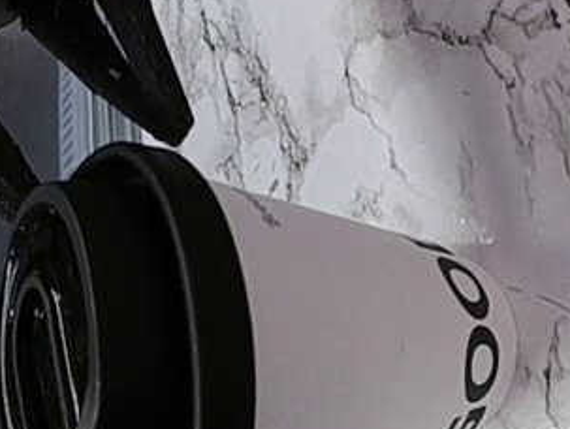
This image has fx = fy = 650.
From the lens, the spot at (181,232) is about 3.7 inches away.
The spot at (516,53) has a depth from the camera of 7.2 inches.
The distance between the lens and the spot at (369,174) is 8.8 inches.
